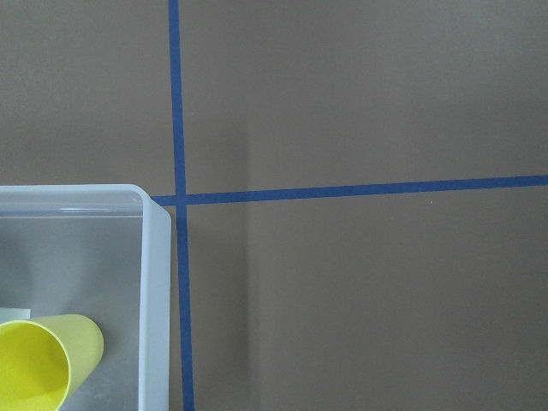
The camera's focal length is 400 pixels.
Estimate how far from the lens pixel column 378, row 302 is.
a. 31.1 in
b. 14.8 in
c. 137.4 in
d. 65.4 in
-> b.
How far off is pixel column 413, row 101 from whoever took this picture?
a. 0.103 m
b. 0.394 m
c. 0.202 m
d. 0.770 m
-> b.
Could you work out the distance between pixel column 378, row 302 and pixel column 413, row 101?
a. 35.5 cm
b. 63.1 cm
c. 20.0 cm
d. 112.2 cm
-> c.
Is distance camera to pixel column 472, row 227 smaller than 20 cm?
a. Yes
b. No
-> b.
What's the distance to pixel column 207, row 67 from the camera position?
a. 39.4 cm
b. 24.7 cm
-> a.
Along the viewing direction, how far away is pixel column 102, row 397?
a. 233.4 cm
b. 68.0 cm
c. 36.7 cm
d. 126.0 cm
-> c.
